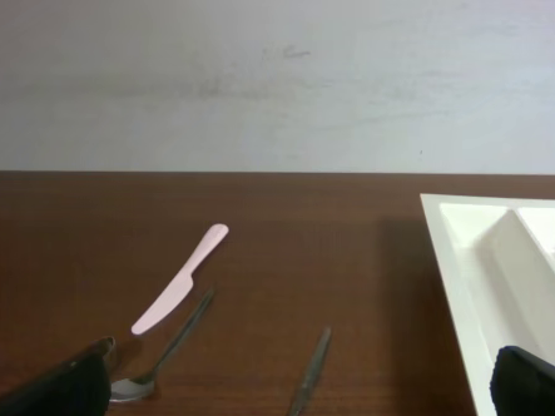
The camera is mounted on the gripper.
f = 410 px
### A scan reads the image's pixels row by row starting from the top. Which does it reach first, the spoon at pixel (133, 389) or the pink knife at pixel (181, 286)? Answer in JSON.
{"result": "the pink knife"}

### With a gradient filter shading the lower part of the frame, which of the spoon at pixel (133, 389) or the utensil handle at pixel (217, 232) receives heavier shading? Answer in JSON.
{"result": "the spoon"}

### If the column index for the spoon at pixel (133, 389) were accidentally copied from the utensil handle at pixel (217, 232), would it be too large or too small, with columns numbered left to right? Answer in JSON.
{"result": "too large"}

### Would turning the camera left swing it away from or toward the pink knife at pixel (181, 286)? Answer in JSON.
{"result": "toward"}

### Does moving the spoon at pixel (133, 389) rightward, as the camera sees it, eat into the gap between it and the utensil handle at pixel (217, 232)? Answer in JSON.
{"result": "yes"}

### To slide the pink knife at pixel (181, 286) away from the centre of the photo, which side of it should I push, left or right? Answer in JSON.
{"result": "right"}

